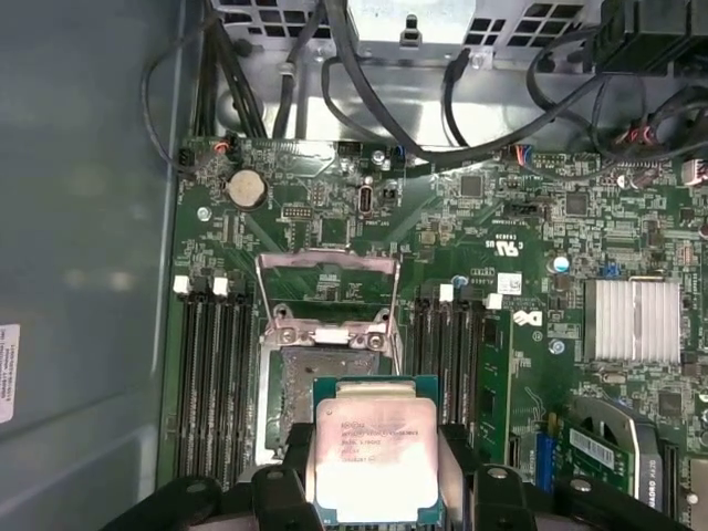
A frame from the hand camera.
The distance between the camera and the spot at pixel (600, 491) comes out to 10.2 centimeters.
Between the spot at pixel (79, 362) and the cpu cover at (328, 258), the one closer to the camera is the spot at pixel (79, 362).
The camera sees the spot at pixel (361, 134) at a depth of 25.5 centimeters.
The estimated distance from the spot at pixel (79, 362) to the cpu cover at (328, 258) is 12.4 centimeters.
